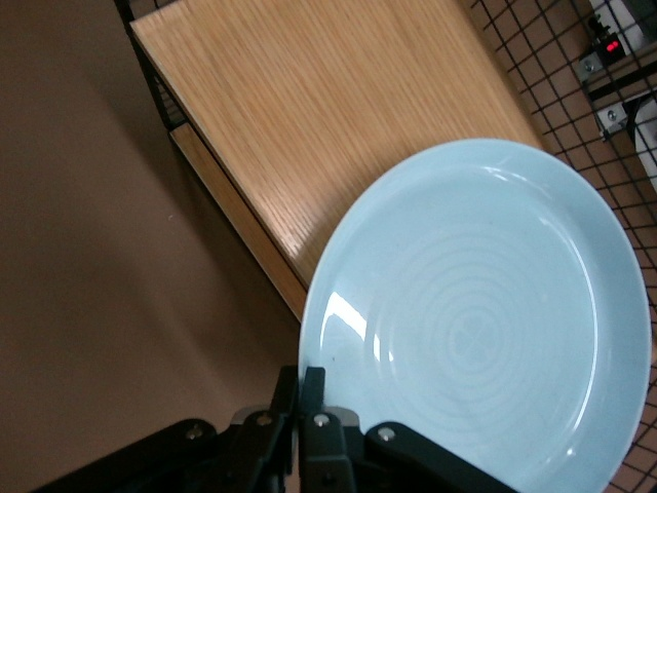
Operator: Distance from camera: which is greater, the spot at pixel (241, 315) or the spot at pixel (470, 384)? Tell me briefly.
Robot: The farther one is the spot at pixel (241, 315).
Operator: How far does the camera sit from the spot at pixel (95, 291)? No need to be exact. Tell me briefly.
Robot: I'd say 0.30 metres.
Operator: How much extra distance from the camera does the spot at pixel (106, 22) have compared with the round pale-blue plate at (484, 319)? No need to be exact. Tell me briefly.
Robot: That's about 0.12 metres.
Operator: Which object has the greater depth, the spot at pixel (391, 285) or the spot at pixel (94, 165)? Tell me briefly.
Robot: The spot at pixel (94, 165).
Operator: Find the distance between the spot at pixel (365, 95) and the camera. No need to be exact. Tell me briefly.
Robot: The depth is 0.19 metres.
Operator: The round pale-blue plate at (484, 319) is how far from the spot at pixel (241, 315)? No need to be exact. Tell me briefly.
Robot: I get 0.20 metres.
